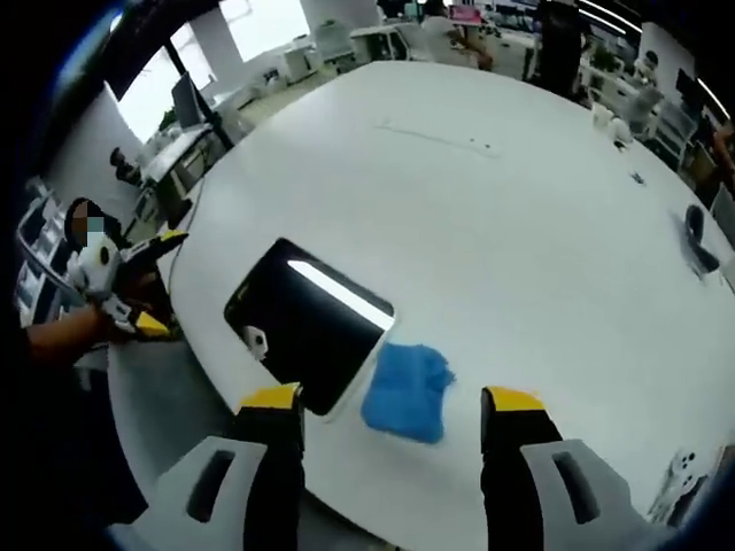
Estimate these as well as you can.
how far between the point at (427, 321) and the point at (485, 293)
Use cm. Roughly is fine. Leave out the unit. 8
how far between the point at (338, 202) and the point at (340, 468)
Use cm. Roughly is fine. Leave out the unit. 37
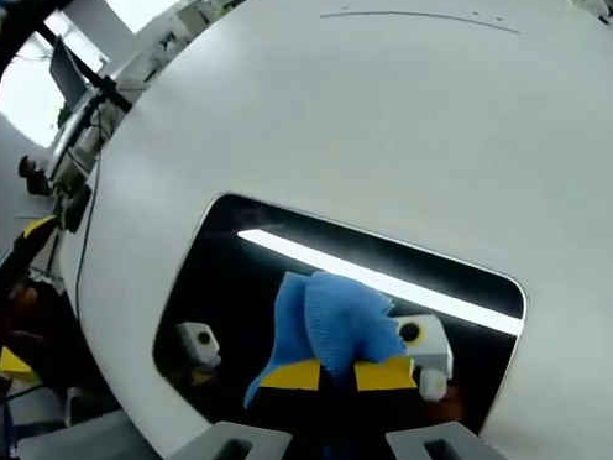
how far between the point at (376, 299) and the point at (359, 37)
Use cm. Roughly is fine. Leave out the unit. 30
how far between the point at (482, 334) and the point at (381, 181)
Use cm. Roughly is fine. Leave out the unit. 11
